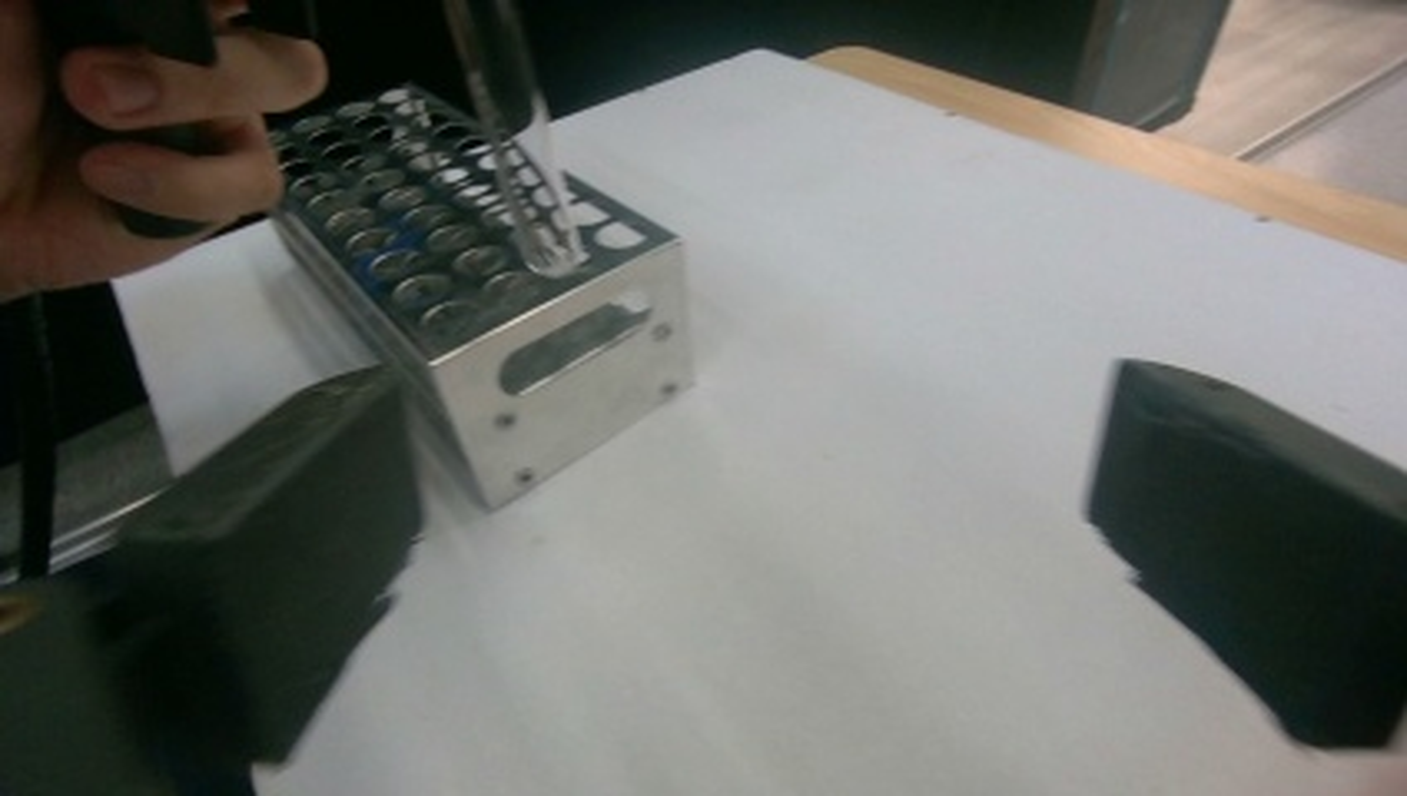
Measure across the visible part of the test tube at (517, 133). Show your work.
Actual size ≈ 1.4 cm
Opposite edges: (488, 143), (548, 124)
Size in the image = √((548 − 488)² + (143 − 124)²) = 63 px
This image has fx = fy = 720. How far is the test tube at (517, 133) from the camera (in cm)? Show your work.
Distance from the camera = focal length × actual size / size in the image = 720 × 1.4 / 63 = 16.0 cm
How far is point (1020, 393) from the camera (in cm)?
29.6
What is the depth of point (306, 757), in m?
0.210
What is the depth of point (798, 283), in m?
0.362
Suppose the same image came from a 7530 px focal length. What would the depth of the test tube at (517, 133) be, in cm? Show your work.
Distance from the camera = focal length × actual size / size in the image = 7530 × 1.4 / 63 = 167.3 cm
